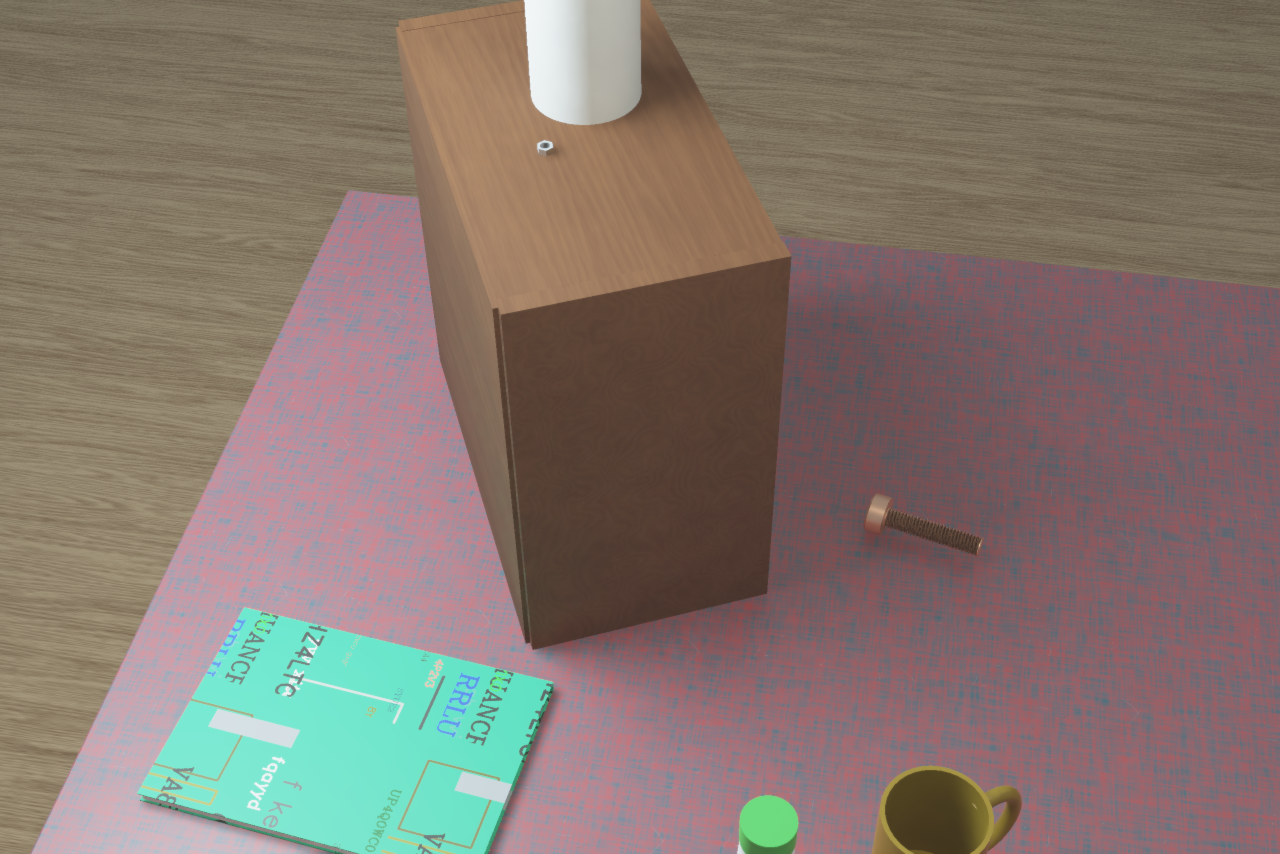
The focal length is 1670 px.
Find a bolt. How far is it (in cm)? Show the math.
Position in the image: (917, 526)
Endpoints: (867, 510), (980, 548)
Span in pixels = sqrt((980 - 867)**2 + (548 - 510)**2) = 119 px
Actual span ~ 8.9 cm
Distance = focal length * actual span / span in pixels = 1670 * 8.9 / 119 = 124.9 cm
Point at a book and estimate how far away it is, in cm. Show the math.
Position in the image: (349, 742)
Endpoints: (188, 705), (514, 784)
Span in pixels = sqrt((514 - 188)**2 + (784 - 705)**2) = 335 px
Actual span ~ 24.2 cm
Distance = focal length * actual span / span in pixels = 1670 * 24.2 / 335 = 120.6 cm
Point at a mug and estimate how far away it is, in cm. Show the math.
Position in the image: (942, 814)
Endpoints: (879, 810), (1020, 810)
Span in pixels = 1020 - 879 = 141 px
Actual span ~ 9.3 cm
Distance = focal length * actual span / span in pixels = 1670 * 9.3 / 141 = 110.1 cm
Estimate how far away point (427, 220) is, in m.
1.267
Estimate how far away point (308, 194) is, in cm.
277.1
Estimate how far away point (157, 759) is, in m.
1.145
